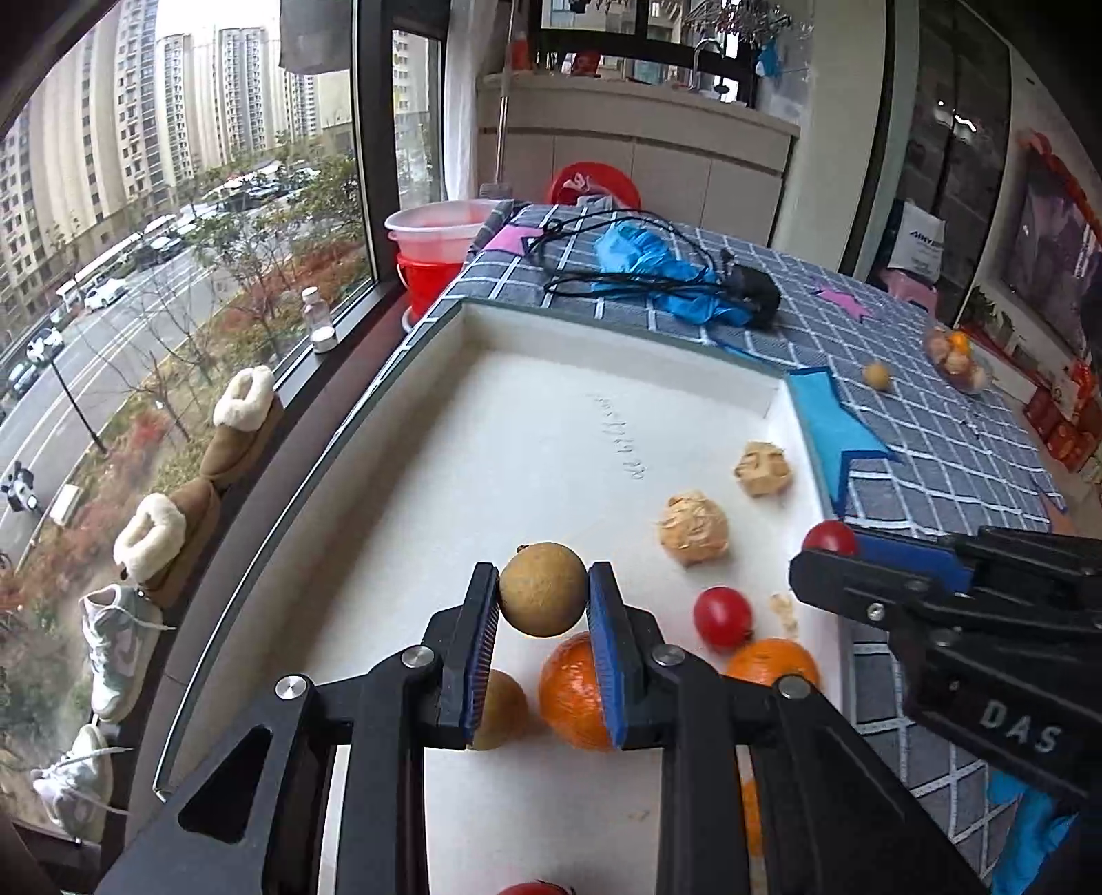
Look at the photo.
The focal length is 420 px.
Vertical direction of the white tray at pixel (483,445) from the round tan-brown fruit at pixel (545,585) in the frame: up
the white tray at pixel (483,445) is the destination; in depth from the camera, the round tan-brown fruit at pixel (545,585) goes farther
